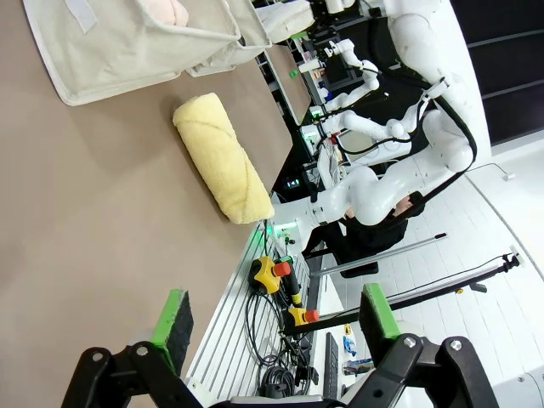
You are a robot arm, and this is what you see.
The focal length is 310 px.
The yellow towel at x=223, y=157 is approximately 8.0 centimetres in width.
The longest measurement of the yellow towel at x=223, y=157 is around 21.4 centimetres.
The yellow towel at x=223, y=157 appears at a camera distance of 45.1 centimetres.
